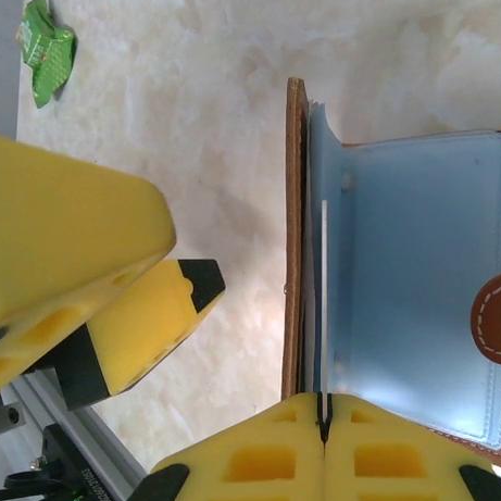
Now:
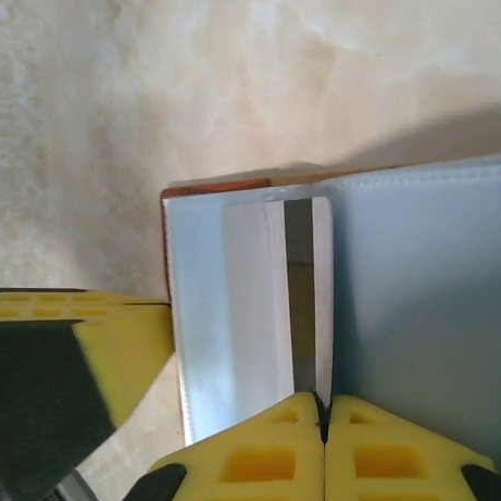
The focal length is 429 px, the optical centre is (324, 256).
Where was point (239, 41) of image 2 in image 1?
[368, 109]
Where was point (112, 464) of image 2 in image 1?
[170, 438]
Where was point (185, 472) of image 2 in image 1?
on the gripper
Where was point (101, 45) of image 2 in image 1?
[230, 89]
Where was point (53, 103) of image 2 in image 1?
[167, 126]
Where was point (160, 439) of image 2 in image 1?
[232, 412]
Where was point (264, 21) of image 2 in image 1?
[392, 99]
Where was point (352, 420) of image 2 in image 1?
on the gripper
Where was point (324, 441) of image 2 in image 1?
on the gripper
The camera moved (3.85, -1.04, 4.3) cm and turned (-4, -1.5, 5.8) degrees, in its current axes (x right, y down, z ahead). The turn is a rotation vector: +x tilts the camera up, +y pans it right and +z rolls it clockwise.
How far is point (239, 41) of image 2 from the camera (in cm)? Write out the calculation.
Match in image 1: (368, 109)
Lens distortion: small
With the camera's turn undone = (368, 109) rotated by (4, 1.5, -5.8) degrees = (364, 70)
Disparity in x = 364 − 239 = 125 px
Pixels from centre = 364 − 324 = 40 px
Depth = (focal length × move right − pixels from centre × move ahead) ÷ disparity = (429 × 3.85 − 40 × 4.3) ÷ 125 = (1651.65 − 172) ÷ 125 = 1479.65 ÷ 125 = 11.8 cm
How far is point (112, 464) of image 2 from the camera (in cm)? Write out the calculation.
Match in image 1: (170, 438)
Lens distortion: small
With the camera's turn undone = (170, 438) rotated by (4, 1.5, -5.8) degrees = (204, 416)
Disparity in x = 204 − 112 = 92 px
Pixels from centre = 204 − 324 = -120 px
Depth = (focal length × move right − pixels from centre × move ahead) ÷ disparity = (429 × 3.85 − (-120) × 4.3) ÷ 92 = (1651.65 − (-516)) ÷ 92 = 2167.65 ÷ 92 = 23.6 cm
